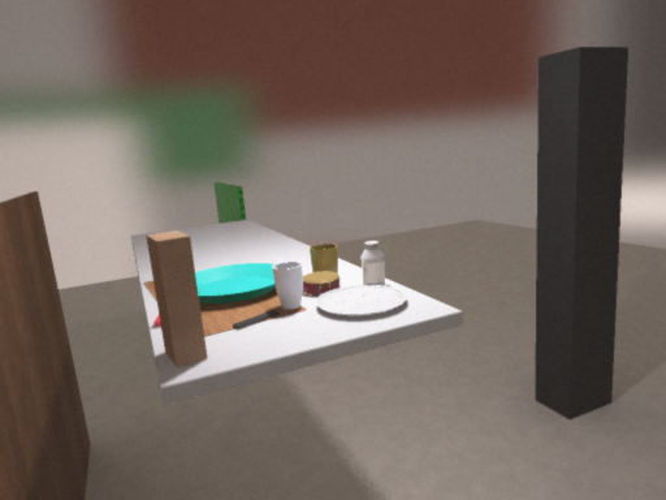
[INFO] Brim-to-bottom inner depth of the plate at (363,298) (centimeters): 1
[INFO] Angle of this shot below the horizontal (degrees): 12
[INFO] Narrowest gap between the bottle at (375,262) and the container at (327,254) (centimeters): 8
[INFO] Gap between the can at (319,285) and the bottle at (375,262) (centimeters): 5
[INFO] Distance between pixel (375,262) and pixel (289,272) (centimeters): 20
